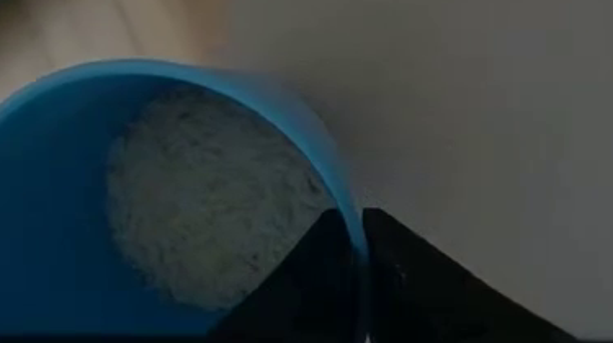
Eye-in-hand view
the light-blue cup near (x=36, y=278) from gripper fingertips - 0.074 m
